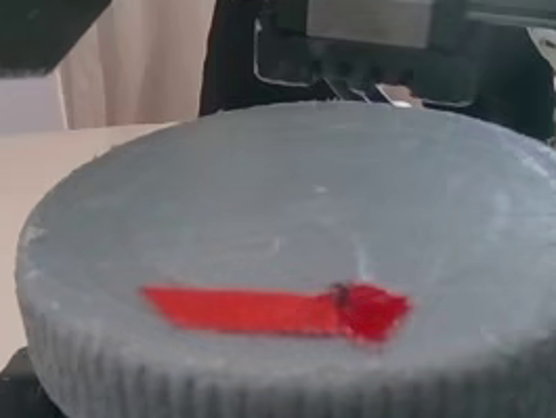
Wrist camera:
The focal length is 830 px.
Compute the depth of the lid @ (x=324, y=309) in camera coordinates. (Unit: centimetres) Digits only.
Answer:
5.8
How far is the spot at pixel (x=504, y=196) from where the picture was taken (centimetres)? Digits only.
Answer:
6.9
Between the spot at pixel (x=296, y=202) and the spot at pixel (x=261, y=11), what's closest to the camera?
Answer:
spot at pixel (x=296, y=202)
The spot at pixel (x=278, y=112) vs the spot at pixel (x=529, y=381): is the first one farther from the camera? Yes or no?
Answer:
Yes.
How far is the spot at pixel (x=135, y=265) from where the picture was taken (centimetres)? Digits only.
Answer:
6.2
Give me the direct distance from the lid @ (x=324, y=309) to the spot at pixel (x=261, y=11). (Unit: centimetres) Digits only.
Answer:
7.2
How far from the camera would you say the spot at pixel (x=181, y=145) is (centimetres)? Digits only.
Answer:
7.9
